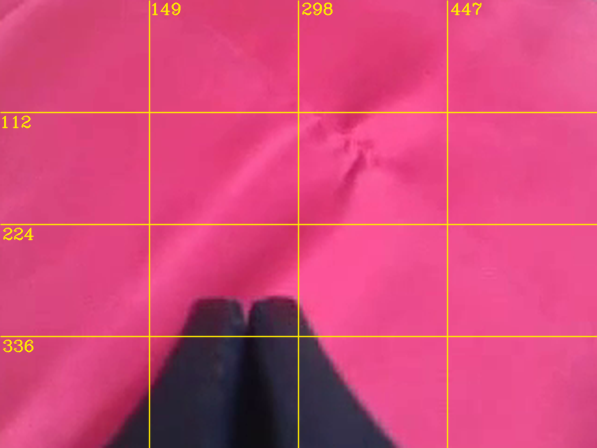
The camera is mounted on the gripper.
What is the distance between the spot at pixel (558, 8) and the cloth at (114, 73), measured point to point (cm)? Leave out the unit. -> 23.3
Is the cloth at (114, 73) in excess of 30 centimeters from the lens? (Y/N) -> Y
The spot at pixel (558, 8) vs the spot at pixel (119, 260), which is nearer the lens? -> spot at pixel (119, 260)
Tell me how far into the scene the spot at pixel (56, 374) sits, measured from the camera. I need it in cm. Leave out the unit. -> 38.9
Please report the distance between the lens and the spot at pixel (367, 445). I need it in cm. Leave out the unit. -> 8.6
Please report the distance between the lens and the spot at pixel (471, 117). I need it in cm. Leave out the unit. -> 45.7
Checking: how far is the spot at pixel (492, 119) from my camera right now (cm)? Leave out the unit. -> 45.8
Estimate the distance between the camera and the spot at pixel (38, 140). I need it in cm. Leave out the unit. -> 42.2
